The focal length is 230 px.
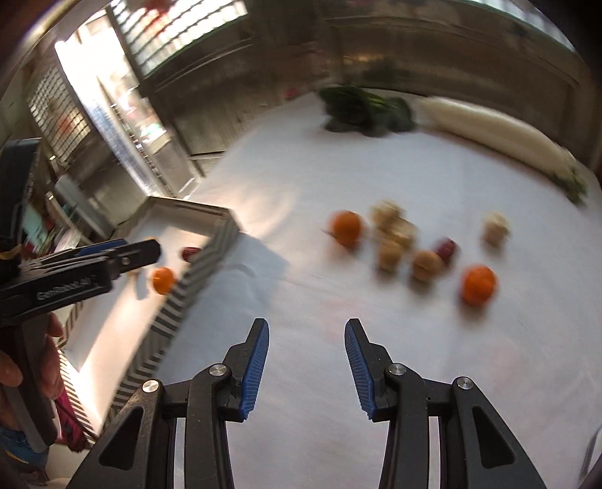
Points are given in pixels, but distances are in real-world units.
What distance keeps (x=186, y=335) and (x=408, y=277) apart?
216mm

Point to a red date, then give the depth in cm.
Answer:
(446, 249), 17.2 cm

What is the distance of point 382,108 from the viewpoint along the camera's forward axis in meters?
0.302

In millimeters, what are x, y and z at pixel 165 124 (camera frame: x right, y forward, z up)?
(-662, 821, 690)

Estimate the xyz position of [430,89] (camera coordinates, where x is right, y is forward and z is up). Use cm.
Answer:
(29.8, 36.1, 41.4)

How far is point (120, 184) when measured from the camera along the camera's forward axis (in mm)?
1399

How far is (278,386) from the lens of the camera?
162mm

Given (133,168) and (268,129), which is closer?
(268,129)

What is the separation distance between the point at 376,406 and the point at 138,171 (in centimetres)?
202.0

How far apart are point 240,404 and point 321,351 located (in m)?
0.113

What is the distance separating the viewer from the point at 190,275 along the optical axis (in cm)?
20.8

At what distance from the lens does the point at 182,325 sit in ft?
0.692

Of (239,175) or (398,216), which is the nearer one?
(398,216)

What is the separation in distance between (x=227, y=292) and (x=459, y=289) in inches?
8.47

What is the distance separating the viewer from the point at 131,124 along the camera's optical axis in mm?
1142

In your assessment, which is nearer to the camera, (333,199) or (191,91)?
(333,199)

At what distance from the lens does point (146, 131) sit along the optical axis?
1324 millimetres

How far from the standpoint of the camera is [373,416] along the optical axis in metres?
0.063
